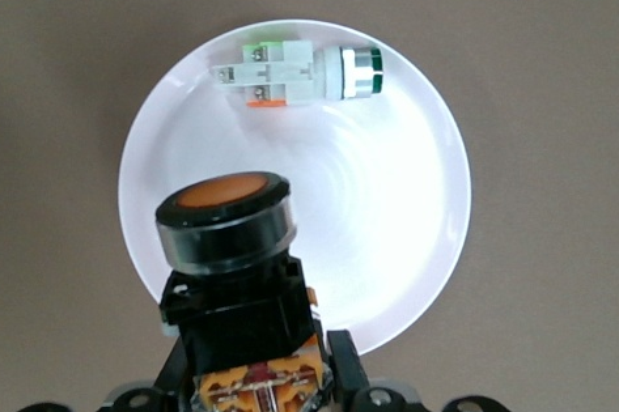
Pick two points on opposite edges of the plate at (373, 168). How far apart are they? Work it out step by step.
Real span ≈ 18.3 cm
Edge pixels: (129, 132), (469, 219)
Apparent span = √((469 − 129)² + (219 − 132)²) = 351 px
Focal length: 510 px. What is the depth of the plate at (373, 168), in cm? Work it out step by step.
Depth = focal length × real span / apparent span = 510 × 18.3 / 351 = 26.6 cm
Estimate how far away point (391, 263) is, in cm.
28.1
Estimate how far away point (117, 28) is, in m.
0.272
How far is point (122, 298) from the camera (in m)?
0.288
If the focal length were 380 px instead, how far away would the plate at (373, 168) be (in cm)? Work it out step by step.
Depth = focal length × real span / apparent span = 380 × 18.3 / 351 = 19.8 cm
